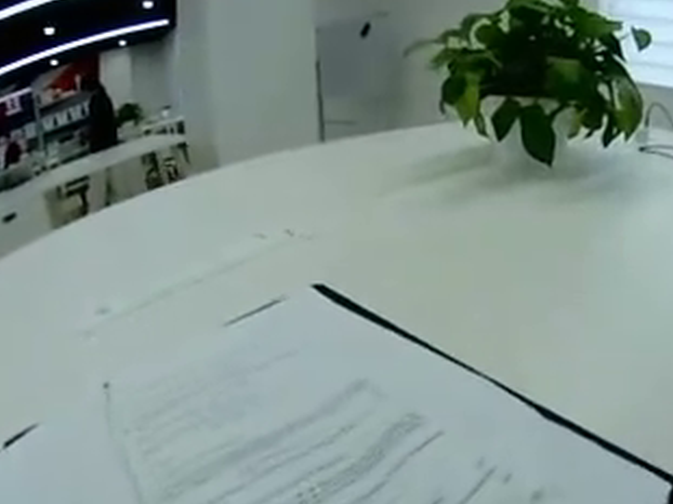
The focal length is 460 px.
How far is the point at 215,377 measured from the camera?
0.900ft

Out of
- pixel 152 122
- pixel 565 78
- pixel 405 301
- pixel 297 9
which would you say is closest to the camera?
pixel 405 301

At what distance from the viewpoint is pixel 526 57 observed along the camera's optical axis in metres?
0.641

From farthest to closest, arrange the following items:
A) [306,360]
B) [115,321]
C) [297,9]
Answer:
[297,9], [115,321], [306,360]

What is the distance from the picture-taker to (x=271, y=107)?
2807mm

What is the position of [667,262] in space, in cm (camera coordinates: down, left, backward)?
(-0.1, -31.6, -35.8)

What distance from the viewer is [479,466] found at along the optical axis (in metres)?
0.176

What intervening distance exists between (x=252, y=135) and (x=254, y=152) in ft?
0.367

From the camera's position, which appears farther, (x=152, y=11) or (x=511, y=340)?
(x=152, y=11)

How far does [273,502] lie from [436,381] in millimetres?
110

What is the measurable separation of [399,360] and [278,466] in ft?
0.322

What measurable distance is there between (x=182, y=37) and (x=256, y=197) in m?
2.594

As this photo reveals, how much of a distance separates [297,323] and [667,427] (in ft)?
0.813

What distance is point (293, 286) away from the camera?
0.399 metres

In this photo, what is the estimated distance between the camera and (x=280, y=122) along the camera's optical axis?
2881 millimetres

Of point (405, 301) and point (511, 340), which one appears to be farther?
point (405, 301)

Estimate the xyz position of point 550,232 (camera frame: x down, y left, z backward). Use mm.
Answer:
(-26, -226, -449)

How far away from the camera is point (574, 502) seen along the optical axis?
14.5 centimetres

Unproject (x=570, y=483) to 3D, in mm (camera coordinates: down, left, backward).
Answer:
(97, -95, -155)

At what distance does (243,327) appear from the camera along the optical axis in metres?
0.324

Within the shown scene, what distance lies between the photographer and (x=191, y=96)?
2.770 m

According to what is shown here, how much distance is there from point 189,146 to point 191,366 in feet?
9.706
